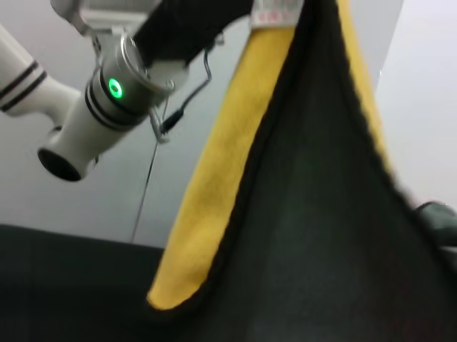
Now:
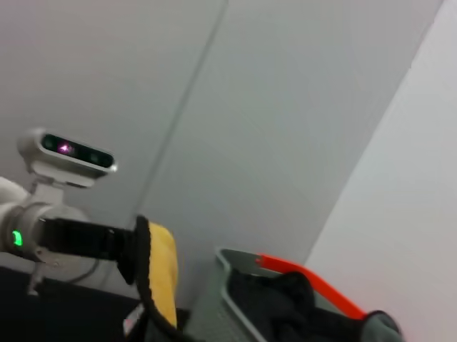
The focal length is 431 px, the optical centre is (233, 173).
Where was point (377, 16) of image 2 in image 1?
out of view
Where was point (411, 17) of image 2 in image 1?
out of view
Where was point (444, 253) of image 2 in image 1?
out of view
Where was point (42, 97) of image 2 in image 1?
[40, 40]
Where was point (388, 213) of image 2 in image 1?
[423, 108]
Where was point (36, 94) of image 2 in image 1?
[33, 37]
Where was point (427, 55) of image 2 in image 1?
out of view
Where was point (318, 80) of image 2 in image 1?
out of view
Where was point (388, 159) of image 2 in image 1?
[411, 57]
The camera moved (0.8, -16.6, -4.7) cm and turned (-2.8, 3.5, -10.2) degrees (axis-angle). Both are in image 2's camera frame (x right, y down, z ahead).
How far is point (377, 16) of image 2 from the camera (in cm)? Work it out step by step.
Match in image 1: out of view, so can't triangulate
Depth ≈ 83.1 cm
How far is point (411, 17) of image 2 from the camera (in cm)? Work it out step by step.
Match in image 1: out of view, so can't triangulate
Depth ≈ 85.8 cm
